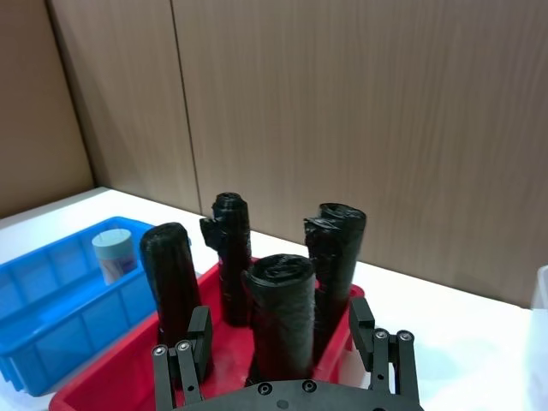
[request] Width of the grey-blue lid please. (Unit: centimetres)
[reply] 4.7cm
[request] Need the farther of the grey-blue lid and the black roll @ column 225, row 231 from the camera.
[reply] The grey-blue lid
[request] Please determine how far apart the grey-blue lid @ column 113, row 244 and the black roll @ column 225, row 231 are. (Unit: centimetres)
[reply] 18.1cm
